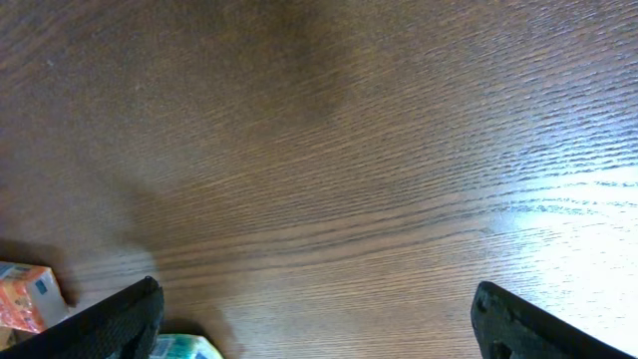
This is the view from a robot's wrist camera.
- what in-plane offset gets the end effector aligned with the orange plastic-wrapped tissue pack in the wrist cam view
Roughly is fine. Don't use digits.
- left: nine inches; down: five inches
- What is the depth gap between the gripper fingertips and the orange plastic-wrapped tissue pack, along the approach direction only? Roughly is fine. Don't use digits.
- five inches
